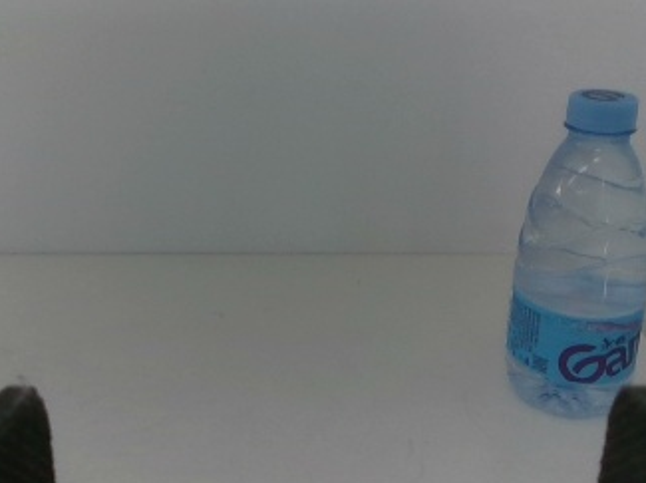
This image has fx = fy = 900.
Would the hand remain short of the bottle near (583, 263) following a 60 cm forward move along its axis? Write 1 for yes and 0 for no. 0
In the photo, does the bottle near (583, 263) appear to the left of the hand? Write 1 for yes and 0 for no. 0
